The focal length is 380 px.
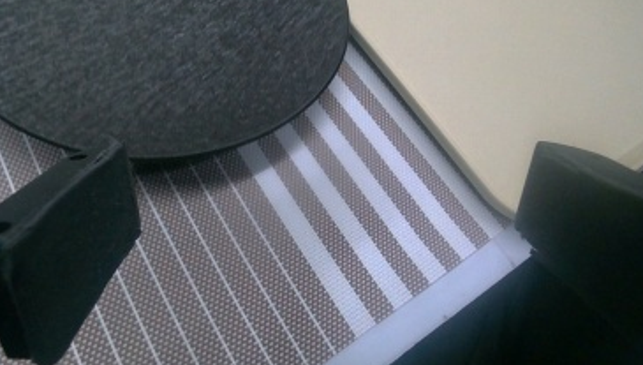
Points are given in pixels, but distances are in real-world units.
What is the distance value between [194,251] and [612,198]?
0.15 metres

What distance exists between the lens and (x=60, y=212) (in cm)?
5.9

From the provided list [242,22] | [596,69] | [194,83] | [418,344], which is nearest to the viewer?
[418,344]

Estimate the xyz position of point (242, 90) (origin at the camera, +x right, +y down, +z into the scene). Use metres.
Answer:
(-0.041, -0.047, 0.196)

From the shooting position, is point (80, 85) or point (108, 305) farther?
point (80, 85)

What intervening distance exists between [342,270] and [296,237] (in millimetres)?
27

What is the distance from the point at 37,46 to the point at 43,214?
0.18m

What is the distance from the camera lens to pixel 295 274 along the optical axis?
17.5cm

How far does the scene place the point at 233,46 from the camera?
0.21m

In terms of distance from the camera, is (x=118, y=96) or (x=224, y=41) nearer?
(x=118, y=96)

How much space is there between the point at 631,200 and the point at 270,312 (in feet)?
0.44

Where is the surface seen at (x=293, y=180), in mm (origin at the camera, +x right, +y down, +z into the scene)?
(-15, -1, 196)

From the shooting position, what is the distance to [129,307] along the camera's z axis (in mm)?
155

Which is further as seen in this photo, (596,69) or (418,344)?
(596,69)

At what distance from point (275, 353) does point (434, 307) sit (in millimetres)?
77

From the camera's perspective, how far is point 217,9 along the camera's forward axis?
0.735 ft

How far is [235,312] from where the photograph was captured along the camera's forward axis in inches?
6.41

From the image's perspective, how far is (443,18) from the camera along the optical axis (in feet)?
0.87

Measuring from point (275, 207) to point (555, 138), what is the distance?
17.6cm

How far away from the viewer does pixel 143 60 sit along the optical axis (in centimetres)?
19.9

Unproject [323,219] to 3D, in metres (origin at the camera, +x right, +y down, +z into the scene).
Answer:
(0.001, 0.018, 0.190)

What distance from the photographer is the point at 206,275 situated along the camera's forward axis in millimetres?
167

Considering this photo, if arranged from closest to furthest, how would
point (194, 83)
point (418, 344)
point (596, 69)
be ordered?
point (418, 344) → point (194, 83) → point (596, 69)
